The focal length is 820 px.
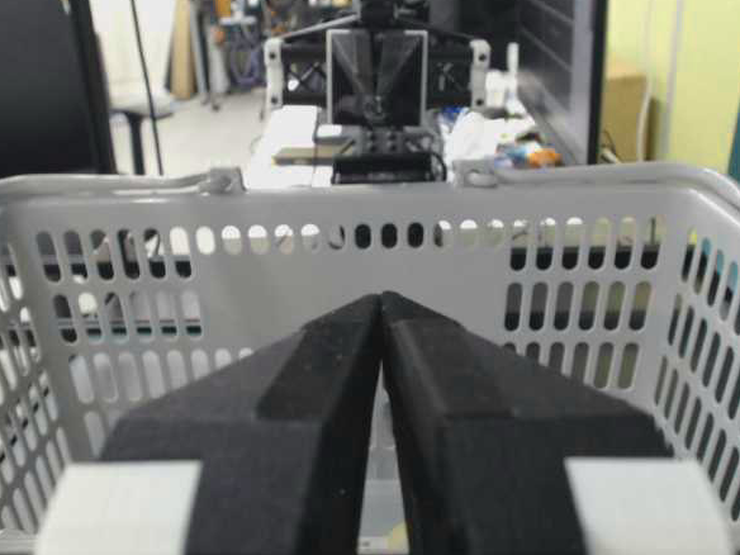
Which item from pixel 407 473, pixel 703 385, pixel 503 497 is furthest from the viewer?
pixel 703 385

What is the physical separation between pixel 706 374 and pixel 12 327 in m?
0.378

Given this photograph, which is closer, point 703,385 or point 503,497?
point 503,497

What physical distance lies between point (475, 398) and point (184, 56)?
4.187m

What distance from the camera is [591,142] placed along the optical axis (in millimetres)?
929

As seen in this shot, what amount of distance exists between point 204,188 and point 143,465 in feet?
1.243

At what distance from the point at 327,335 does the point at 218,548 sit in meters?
0.056

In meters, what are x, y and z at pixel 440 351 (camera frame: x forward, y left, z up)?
(0.113, -0.010, -0.010)

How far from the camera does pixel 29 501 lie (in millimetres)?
434

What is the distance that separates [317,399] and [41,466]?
1.425 feet

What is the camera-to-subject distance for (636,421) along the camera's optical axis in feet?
0.274

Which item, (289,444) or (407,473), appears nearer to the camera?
(289,444)

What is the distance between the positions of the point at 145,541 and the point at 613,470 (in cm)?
4.2

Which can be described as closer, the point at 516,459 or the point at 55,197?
the point at 516,459

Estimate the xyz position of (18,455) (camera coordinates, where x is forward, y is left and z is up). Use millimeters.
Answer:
(449, 193, -98)

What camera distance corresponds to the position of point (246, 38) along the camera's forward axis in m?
4.050

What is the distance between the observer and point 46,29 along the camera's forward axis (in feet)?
4.685

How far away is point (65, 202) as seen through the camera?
442mm

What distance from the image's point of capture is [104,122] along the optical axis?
0.936 meters

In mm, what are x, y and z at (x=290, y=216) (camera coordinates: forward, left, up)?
(445, 43, 33)

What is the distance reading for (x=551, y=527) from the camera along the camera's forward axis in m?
0.069

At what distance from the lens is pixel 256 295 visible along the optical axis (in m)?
0.470

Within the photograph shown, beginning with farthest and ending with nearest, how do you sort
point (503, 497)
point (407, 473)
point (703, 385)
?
point (703, 385) → point (407, 473) → point (503, 497)
